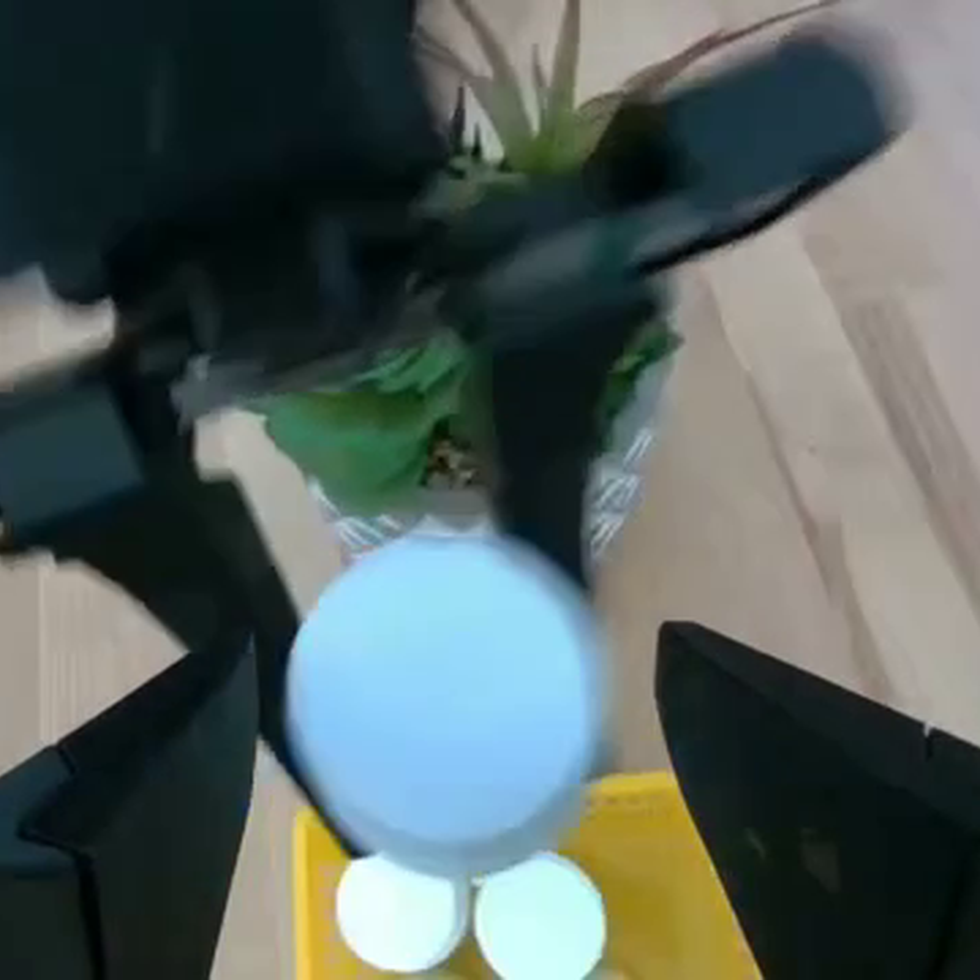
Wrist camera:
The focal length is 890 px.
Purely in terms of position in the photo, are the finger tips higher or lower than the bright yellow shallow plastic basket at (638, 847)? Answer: Higher.
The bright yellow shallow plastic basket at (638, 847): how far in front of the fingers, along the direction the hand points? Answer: 160 mm.
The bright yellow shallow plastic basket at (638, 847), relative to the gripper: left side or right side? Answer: Right.
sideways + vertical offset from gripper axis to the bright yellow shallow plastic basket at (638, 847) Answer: Right 87 mm, down 171 mm.
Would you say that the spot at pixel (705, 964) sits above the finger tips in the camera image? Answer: No.
